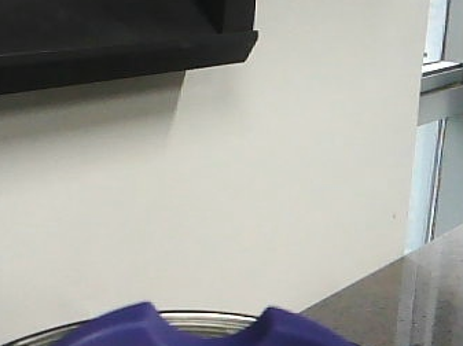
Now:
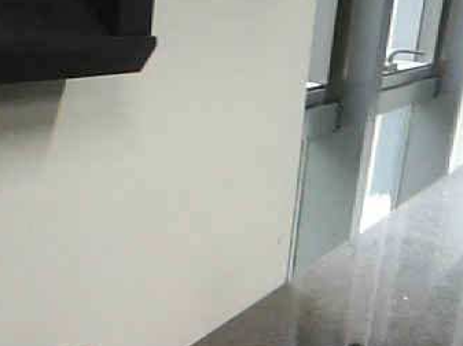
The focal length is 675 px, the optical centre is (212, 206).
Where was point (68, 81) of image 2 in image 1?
[187, 72]
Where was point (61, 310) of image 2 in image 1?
[185, 268]
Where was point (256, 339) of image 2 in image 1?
[368, 306]
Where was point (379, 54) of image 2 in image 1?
out of view
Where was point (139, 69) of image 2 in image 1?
[244, 60]
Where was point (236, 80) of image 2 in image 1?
[346, 64]
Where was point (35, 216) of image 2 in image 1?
[161, 186]
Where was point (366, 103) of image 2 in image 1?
out of view
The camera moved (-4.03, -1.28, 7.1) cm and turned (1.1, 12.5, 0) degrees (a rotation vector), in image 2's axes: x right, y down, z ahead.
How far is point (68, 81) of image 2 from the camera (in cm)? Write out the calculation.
Match in image 1: (187, 72)
Lens distortion: small
Without the rotation = (187, 72) rotated by (-1.1, -12.5, 0) degrees = (36, 81)
Shift in x = 36 - 68 = -32 px
Pixels from centre = 36 - 212 = -176 px
Depth = (focal length * move right - pixels from centre * move ahead) / shift = (675 * (-4.03) - (-176) * 7.1) / (-32) = (-2720.25 - (-1249.6)) / (-32) = -1470.65 / (-32) = 46.0 cm
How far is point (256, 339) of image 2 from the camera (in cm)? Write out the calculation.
Match in image 1: (368, 306)
Lens distortion: small
Without the rotation = (368, 306) rotated by (-1.1, -12.5, 0) degrees = (218, 317)
Shift in x = 218 - 256 = -38 px
Pixels from centre = 218 - 212 = 6 px
Depth = (focal length * move right - pixels from centre * move ahead) / shift = (675 * (-4.03) - 6 * 7.1) / (-38) = (-2720.25 - 42.6) / (-38) = -2762.85 / (-38) = 72.7 cm
